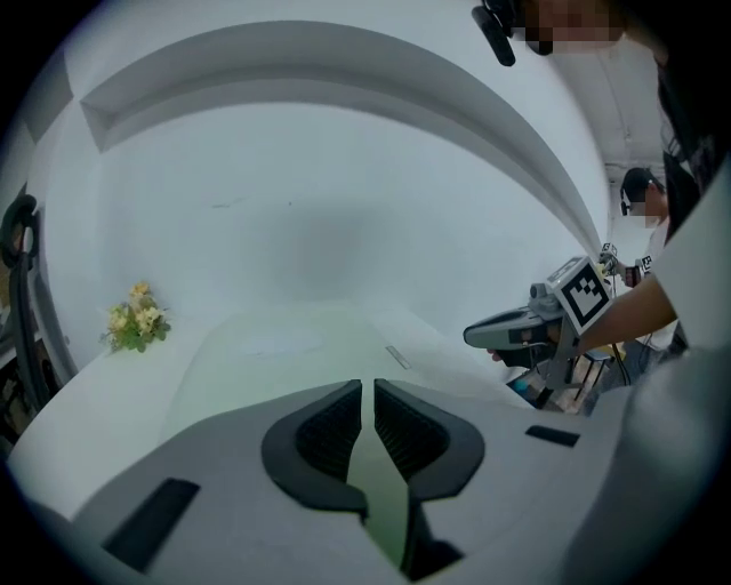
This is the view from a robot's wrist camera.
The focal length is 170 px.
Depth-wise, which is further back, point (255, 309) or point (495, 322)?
point (255, 309)

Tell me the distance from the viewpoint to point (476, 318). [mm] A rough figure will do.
645

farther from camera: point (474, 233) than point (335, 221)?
Yes

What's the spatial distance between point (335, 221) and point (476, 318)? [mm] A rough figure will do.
655

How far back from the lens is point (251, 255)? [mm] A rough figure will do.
369

